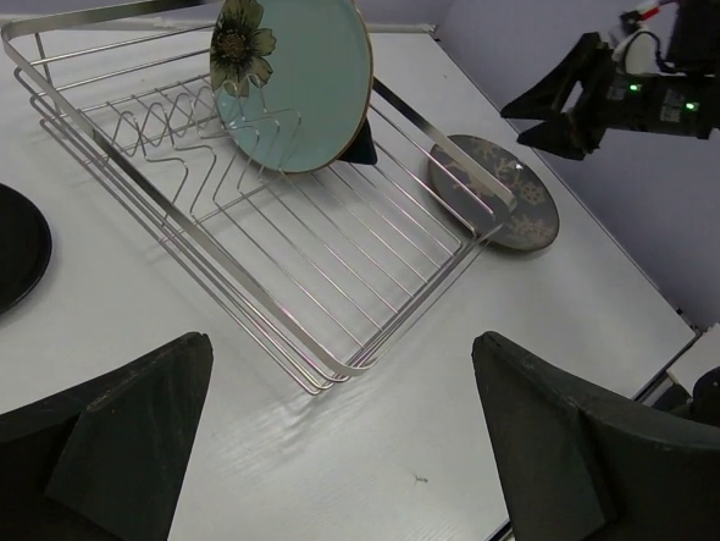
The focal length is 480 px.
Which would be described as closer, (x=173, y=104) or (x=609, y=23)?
(x=173, y=104)

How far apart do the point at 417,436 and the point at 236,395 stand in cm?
17.1

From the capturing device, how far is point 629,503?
2.52 inches

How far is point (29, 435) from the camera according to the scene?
0.230ft

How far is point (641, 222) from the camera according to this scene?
782mm

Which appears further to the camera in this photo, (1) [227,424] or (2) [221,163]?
(2) [221,163]

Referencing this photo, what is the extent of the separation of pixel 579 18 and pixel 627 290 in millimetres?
443

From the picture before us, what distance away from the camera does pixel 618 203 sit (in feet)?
2.629

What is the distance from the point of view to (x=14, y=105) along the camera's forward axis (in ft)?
1.546

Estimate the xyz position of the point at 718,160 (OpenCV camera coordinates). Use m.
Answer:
(0.513, -0.157, 0.680)

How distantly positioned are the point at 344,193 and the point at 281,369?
24.6 cm

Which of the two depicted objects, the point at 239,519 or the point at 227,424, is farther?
the point at 227,424

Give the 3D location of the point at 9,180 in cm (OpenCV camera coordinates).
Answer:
(-31.4, -8.1, 42.6)

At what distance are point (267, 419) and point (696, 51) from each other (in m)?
0.507

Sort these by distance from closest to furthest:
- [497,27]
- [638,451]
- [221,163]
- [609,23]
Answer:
[638,451] < [221,163] < [609,23] < [497,27]

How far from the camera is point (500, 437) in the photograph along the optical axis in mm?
123

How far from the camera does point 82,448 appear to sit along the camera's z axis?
0.081m

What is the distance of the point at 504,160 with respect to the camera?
74.1 centimetres

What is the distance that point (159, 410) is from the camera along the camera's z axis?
11.2 centimetres

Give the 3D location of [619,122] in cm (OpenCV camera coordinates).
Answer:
(27.5, -15.6, 50.6)

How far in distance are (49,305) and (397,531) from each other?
13.23 inches

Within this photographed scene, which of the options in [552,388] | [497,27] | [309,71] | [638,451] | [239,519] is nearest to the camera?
[638,451]

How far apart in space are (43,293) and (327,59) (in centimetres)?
33.1
